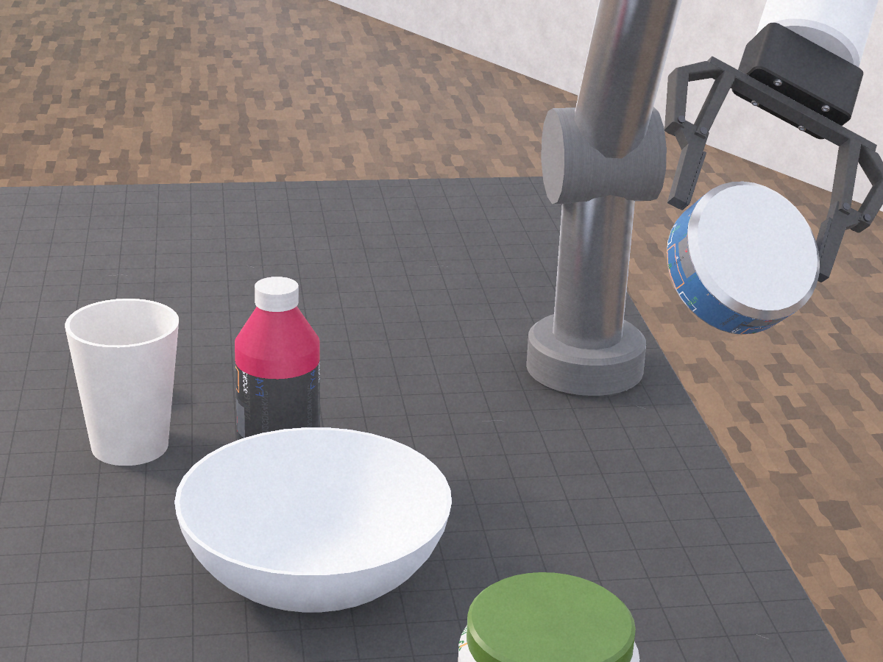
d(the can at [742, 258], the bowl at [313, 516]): 0.356 meters.
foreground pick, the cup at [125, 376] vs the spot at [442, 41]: The cup at [125, 376].
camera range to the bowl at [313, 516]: 1.068 meters.
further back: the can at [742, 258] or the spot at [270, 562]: The spot at [270, 562].
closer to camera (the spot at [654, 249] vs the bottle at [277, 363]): The bottle at [277, 363].
